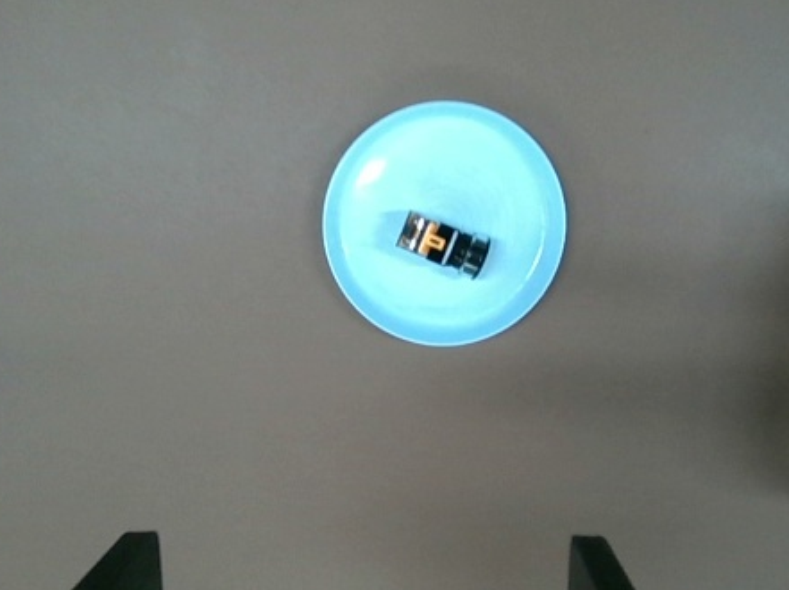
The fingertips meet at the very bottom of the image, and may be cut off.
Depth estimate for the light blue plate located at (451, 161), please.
Estimated at 0.534m.
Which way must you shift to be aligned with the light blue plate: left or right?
Looks like right.
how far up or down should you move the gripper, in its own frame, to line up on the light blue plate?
The light blue plate is 0.144m up.
